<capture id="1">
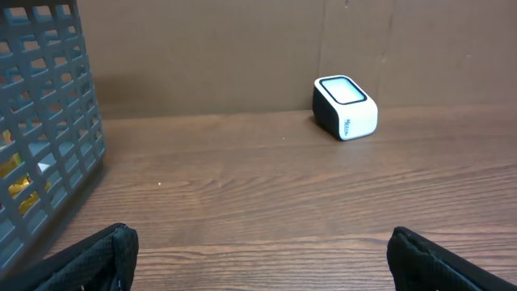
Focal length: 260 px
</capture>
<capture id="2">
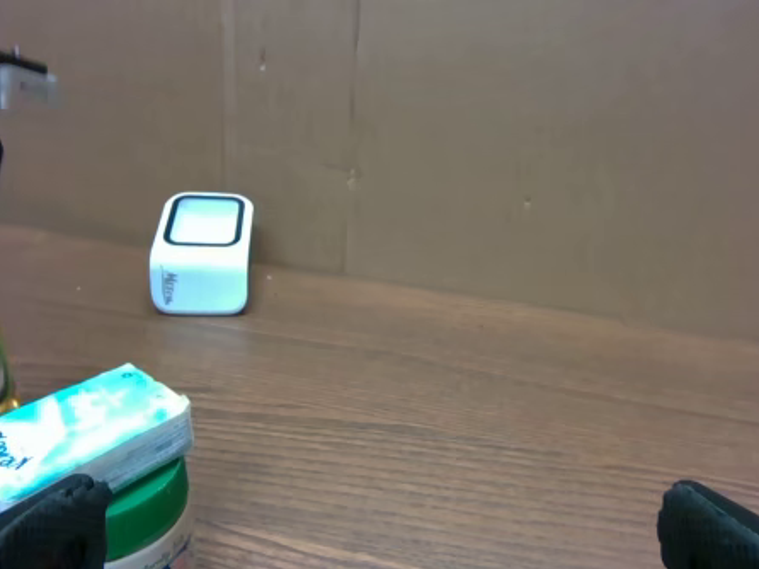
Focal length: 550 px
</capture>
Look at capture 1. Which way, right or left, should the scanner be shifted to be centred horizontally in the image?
Left
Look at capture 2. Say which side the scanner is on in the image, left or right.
Left
